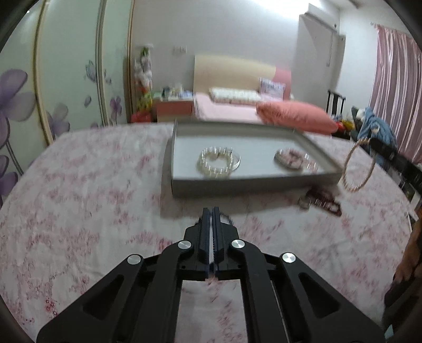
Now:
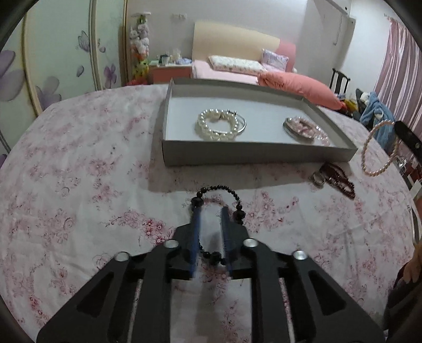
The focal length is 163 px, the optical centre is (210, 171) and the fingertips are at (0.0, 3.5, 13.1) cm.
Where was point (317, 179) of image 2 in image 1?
[303, 202]
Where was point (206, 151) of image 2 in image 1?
[205, 185]
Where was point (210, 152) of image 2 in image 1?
[209, 186]
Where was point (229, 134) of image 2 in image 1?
[225, 172]
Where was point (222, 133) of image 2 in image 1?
[219, 171]
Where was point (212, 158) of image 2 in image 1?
[211, 191]
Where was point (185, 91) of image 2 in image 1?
[187, 131]
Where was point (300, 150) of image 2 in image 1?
[288, 180]
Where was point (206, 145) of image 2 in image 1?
[206, 181]
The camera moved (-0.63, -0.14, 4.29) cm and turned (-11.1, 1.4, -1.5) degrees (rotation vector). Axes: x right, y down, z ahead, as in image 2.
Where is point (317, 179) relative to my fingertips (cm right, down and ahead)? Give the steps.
Match in image 1: (303, 202)
Lens distortion: too large to triangulate
Depth ≈ 18.6 cm
Right of the camera ≈ 14.5 cm
Down from the camera ≈ 1.1 cm
From the fingertips = (right, down, depth) - fingertips = (14.5, 1.1, 18.6) - (0.0, 3.5, 13.1) = (14.5, -2.4, 5.5) cm
Between the fingers? no
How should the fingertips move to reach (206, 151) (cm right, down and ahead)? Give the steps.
Match in image 1: (205, 185)
Lens distortion: small
Corrected for the turn = (205, 185) rotated by (11.1, -1.4, 1.5) degrees = (201, 153)
Disparity in x = 201 - 206 = -5 px, too small to triangulate
Depth ≈ 16.0 cm
Right of the camera = (x - centre x) · depth / focal length = (206 - 210) · 16.0 / 163 = -0.4 cm
Down from the camera = (y - centre y) · depth / focal length = (151 - 171) · 16.0 / 163 = -2.0 cm
From the fingertips = (right, down, depth) - fingertips = (-0.4, -2.0, 16.0) - (0.0, 3.5, 13.1) = (-0.4, -5.5, 2.9) cm
Between the fingers? no
